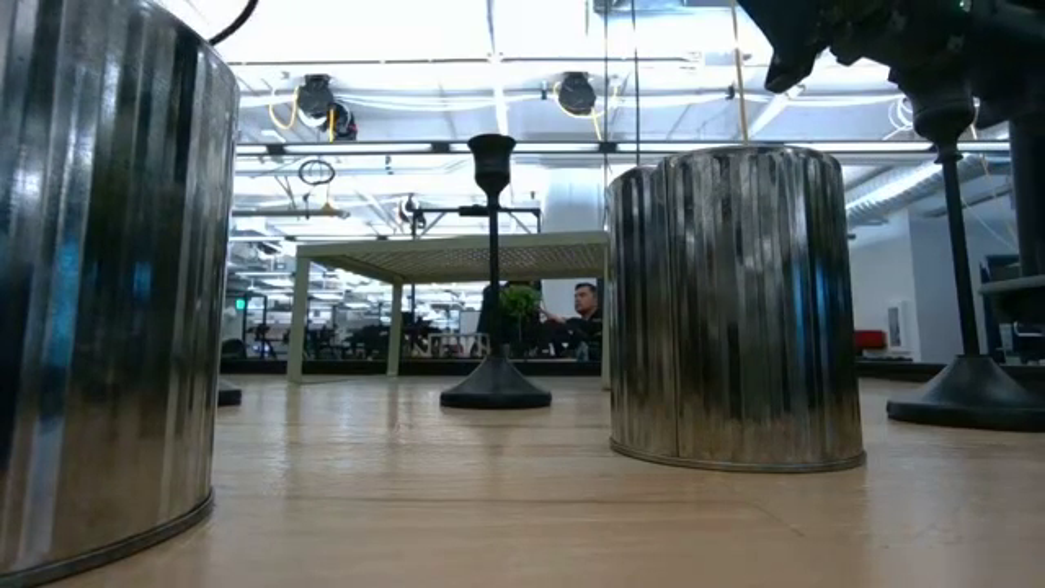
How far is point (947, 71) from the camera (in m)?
0.358
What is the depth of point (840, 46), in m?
0.377
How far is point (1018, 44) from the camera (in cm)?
33.8
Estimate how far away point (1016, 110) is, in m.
0.347
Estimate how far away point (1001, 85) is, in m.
0.355
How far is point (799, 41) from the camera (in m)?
0.381
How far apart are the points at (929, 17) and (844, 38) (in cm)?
4.9
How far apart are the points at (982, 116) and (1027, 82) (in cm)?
3.0
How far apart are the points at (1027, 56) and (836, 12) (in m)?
0.117
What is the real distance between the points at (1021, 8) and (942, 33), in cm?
5.4
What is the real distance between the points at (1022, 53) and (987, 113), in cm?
4.0
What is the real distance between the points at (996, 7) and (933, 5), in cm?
4.2
